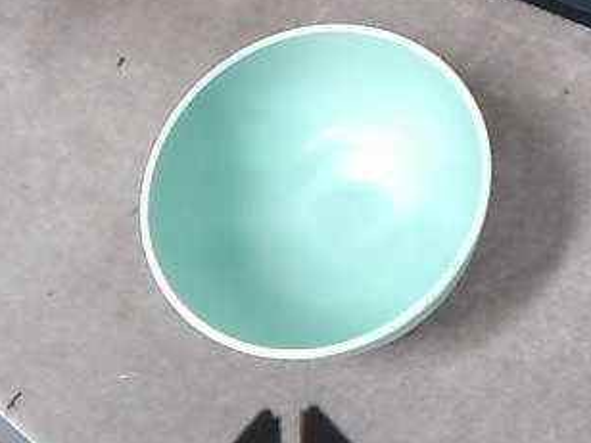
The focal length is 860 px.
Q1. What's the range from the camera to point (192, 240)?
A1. about 31.4 centimetres

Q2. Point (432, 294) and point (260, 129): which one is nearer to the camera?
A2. point (432, 294)

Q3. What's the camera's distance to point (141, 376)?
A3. about 33.9 centimetres

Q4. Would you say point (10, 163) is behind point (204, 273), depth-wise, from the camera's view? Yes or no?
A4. yes

